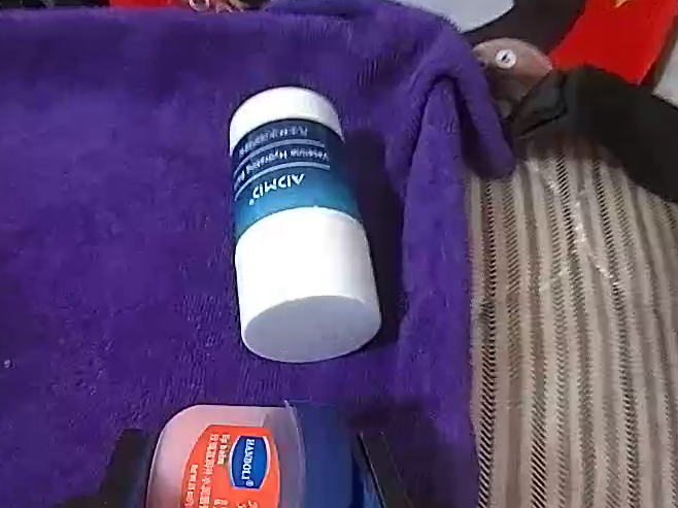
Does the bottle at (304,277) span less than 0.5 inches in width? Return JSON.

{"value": false}

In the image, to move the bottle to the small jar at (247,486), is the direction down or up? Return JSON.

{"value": "down"}

